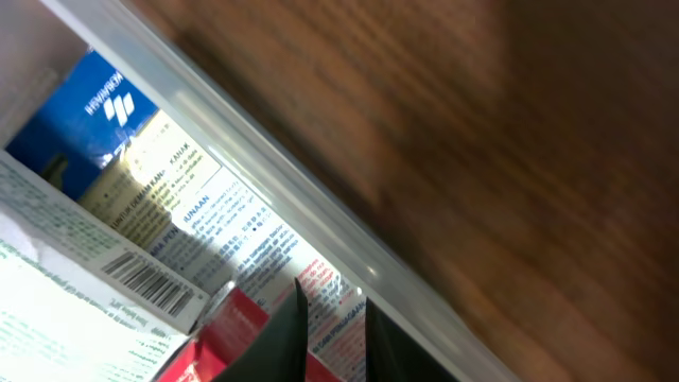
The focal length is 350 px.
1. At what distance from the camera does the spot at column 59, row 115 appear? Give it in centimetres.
Somewhere near 13.2 cm.
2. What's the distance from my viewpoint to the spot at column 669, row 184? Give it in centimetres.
Somewhere near 14.8 cm.
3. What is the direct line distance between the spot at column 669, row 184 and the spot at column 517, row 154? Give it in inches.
I get 2.7 in.
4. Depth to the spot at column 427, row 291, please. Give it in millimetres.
154 mm.
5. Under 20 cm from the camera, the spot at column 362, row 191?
Yes
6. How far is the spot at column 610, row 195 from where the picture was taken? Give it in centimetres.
14.9 cm or so.
